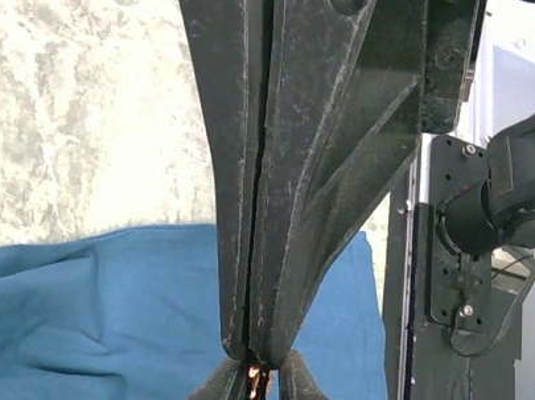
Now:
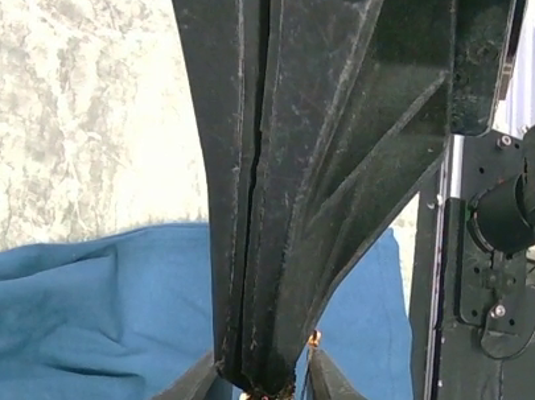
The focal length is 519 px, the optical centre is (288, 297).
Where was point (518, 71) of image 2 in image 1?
[480, 84]
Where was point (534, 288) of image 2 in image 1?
[499, 290]
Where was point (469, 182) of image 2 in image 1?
[437, 189]
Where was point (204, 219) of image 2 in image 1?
[184, 220]
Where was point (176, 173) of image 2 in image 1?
[154, 177]
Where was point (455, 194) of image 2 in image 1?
[423, 200]
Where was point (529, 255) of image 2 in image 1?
[492, 261]
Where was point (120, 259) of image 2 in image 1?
[101, 260]
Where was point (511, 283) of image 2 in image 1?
[478, 284]
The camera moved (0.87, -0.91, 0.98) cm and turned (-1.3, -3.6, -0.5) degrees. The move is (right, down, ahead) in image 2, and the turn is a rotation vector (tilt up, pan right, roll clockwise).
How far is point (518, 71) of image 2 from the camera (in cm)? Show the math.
Match in image 1: (480, 84)
Lens distortion: small
Corrected for the turn = (480, 84) rotated by (1.3, 3.6, 0.5) degrees = (522, 66)
Parallax in y = 66 - 71 = -5 px, too small to triangulate
Depth: about 53.9 cm
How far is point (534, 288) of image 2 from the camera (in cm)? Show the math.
Match in image 1: (499, 290)
Lens distortion: small
Corrected for the turn = (499, 290) rotated by (1.3, 3.6, 0.5) degrees = (538, 280)
Parallax in y = 280 - 288 = -8 px, too small to triangulate
Depth: about 48.1 cm
